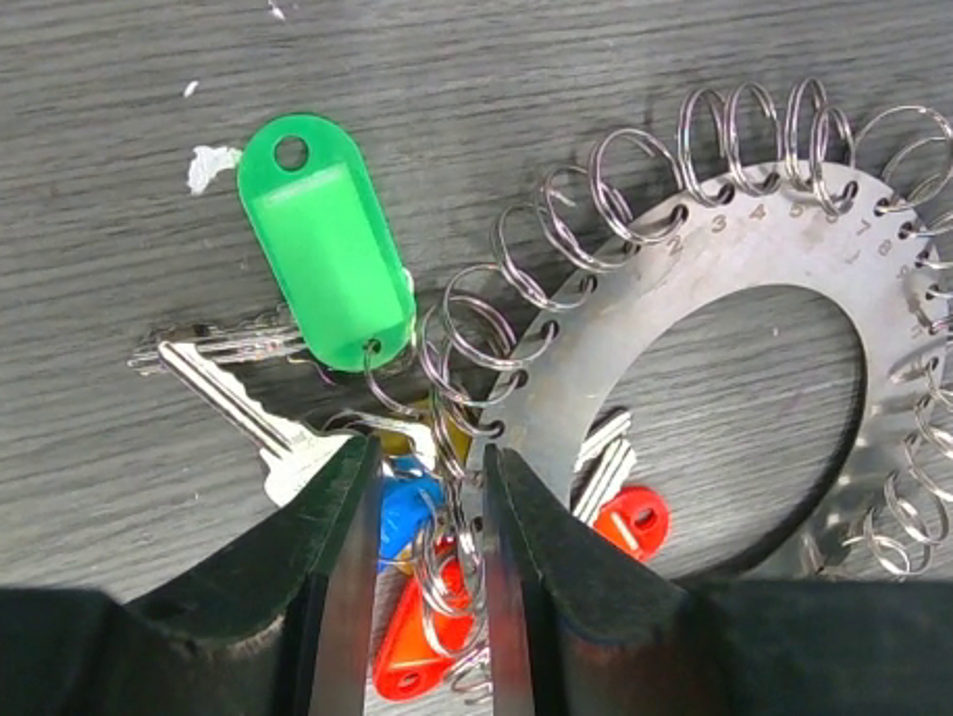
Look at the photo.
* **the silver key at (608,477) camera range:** 19.3cm
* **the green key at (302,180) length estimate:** 4.8cm
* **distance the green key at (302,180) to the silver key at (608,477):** 10.1cm
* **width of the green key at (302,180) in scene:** 2.2cm
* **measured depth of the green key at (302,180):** 14.1cm
